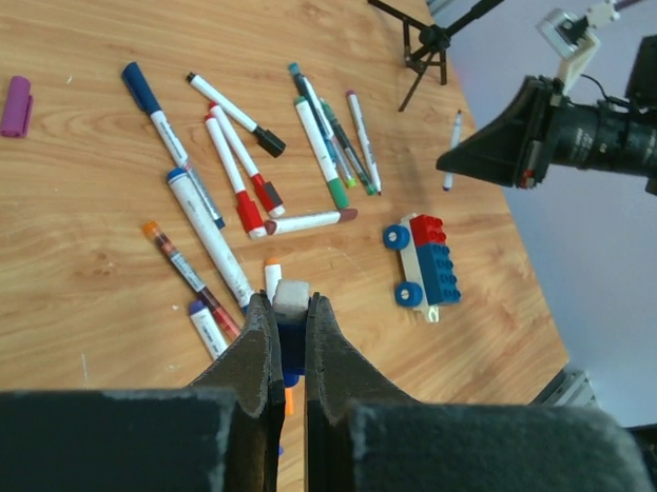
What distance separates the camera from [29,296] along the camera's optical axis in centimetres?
24.5

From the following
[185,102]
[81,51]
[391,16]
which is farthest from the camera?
[391,16]

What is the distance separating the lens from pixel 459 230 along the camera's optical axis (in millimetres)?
638

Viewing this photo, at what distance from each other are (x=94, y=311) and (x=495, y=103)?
30.82 inches

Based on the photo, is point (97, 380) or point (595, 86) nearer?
point (97, 380)

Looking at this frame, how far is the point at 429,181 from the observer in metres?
0.623

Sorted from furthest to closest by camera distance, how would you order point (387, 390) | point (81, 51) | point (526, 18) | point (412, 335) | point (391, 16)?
point (526, 18), point (391, 16), point (412, 335), point (81, 51), point (387, 390)

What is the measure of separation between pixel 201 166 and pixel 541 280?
668mm

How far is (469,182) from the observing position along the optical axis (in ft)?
2.348

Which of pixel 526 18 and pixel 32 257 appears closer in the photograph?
pixel 32 257

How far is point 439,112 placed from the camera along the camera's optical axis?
722mm

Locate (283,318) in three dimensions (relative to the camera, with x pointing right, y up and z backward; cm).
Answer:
(-1.3, -2.0, -12.3)

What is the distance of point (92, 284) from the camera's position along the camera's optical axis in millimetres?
271

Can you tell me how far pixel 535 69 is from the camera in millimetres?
794

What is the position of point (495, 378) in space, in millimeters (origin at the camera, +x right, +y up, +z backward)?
(206, -166, -577)

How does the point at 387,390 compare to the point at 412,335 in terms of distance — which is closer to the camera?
the point at 387,390

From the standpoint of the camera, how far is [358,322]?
16.94 inches

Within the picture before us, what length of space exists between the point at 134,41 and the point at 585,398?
815 mm

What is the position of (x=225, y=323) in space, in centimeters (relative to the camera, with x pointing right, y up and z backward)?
(-7.4, -5.6, -32.1)

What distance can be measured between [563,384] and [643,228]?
268mm

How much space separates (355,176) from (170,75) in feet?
0.724

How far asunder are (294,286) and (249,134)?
30.0 cm

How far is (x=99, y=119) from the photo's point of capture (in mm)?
311
